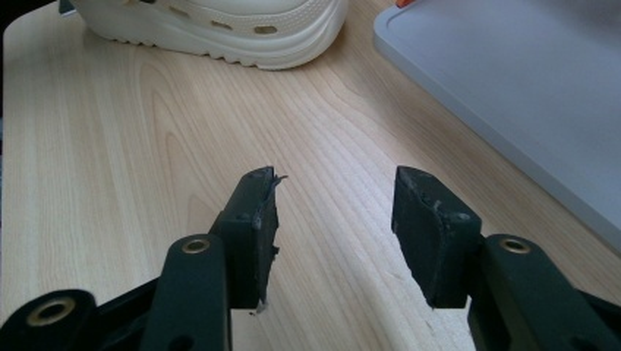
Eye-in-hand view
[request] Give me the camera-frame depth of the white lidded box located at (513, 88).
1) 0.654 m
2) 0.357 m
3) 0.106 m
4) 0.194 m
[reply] 4
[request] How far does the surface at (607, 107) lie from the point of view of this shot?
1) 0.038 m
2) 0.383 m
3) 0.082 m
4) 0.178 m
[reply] 4
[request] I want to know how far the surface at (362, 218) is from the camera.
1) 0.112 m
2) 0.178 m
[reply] 2
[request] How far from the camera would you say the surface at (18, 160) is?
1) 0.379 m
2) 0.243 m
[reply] 2
